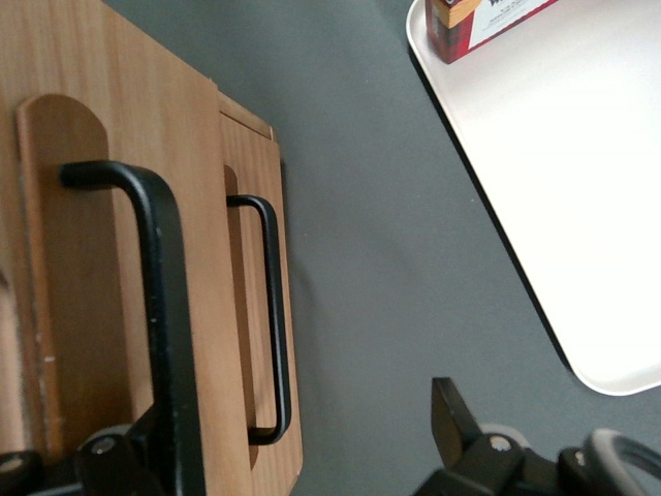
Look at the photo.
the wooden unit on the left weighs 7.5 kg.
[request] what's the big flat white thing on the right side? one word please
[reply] tray
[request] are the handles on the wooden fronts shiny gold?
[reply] no, they're black
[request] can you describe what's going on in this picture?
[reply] a wooden unit with black handles sits on the left of a plain grey surface. over on the right there's a pale item with a red package at its top end. dark gripper parts poke in along the bottom edge.
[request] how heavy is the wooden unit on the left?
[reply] it weighs 7.5 kg.
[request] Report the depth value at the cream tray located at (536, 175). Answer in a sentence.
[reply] The camera is 33.8 centimeters from the cream tray located at (536, 175).
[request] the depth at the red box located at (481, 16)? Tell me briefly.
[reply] Maybe 28.6 centimeters.
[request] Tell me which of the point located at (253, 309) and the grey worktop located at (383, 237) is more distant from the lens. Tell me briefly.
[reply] The grey worktop, it's more distant.
